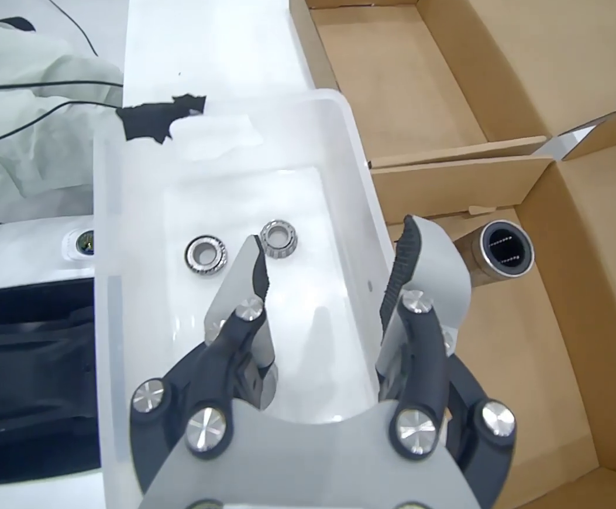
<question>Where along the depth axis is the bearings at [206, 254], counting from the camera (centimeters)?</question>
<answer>About 27.6 cm</answer>
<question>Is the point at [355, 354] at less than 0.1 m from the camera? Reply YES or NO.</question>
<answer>NO</answer>
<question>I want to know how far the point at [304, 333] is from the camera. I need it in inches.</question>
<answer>About 10.5 in</answer>
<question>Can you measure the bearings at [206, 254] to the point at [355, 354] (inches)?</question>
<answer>About 6.7 in</answer>
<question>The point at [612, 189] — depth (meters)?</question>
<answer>About 0.220 m</answer>
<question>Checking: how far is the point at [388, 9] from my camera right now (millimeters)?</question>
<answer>About 378 mm</answer>
